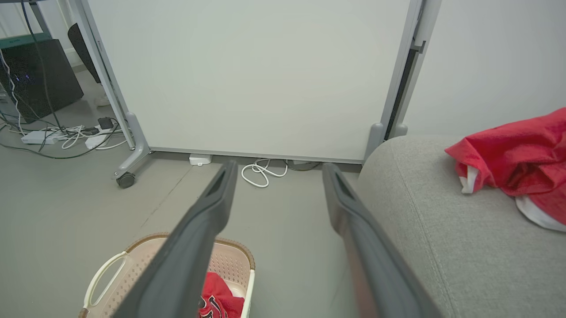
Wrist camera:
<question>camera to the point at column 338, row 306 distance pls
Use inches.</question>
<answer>Its depth is about 19.6 in.</answer>
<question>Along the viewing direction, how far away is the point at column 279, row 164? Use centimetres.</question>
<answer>Looks like 95.1 cm.</answer>
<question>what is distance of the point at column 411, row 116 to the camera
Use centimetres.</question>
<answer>About 71.2 cm from the camera.</answer>
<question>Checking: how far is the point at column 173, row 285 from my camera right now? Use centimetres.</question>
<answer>Looks like 5.5 cm.</answer>
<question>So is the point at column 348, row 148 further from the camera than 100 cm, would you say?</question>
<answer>No.</answer>
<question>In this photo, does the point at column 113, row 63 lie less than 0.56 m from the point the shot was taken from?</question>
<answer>No.</answer>
